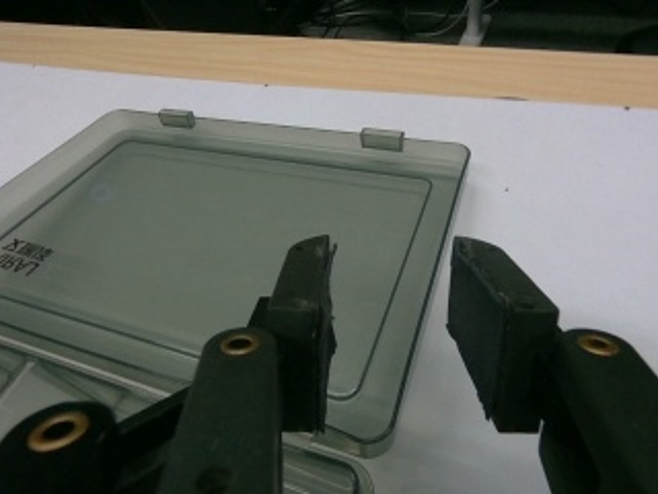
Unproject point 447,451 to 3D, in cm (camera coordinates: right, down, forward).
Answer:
(3.6, 6.2, 13.3)

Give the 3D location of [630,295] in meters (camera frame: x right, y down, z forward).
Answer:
(0.108, 0.017, 0.153)

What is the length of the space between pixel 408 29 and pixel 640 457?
1723 mm

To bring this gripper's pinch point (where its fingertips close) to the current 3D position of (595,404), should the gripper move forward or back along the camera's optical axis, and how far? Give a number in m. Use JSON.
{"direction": "back", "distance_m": 0.056}

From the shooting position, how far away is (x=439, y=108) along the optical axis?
236 mm

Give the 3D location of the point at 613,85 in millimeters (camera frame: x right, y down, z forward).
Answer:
(175, -99, 264)

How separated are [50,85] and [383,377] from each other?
31.8 centimetres

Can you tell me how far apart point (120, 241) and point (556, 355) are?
194 millimetres

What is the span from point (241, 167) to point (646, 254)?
0.18 meters

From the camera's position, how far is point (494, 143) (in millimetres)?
212

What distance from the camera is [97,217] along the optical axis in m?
0.22

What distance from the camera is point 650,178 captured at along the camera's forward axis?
183 mm

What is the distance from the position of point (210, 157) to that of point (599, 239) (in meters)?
0.19

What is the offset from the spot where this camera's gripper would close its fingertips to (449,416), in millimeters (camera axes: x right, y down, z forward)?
(23, 45, 27)

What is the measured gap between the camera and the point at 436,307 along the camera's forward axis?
0.16 meters

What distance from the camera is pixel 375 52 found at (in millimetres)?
327

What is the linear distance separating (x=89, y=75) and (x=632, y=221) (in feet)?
1.14

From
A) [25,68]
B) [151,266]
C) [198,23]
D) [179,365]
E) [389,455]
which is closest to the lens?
[389,455]

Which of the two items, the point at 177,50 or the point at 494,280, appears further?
the point at 177,50

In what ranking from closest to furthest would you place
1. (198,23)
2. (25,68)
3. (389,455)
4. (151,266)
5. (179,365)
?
(389,455) < (179,365) < (151,266) < (25,68) < (198,23)

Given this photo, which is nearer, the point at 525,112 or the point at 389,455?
the point at 389,455

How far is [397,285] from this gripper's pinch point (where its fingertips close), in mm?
62

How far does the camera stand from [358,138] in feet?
0.76

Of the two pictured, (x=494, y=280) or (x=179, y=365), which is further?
(x=179, y=365)

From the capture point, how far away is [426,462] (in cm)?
13.2

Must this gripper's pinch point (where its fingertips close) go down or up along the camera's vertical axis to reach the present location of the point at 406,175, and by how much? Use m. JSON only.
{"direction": "up", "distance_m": 0.042}

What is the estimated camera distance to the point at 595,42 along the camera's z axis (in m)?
1.35
